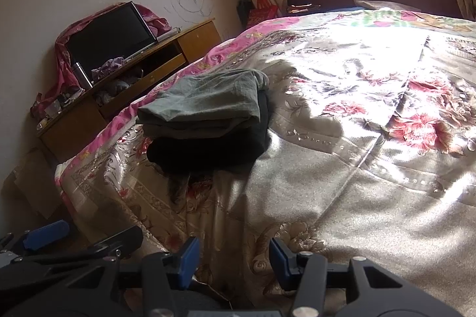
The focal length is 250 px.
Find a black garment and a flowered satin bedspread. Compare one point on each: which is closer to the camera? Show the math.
Black garment: at (240, 146), depth ≈ 34.5 cm
Flowered satin bedspread: at (379, 163), depth ≈ 25.5 cm
Compare the depths: 25.5 < 34.5
Answer: flowered satin bedspread
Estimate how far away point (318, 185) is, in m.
0.259
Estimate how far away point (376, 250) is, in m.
0.188
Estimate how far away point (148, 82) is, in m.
1.254
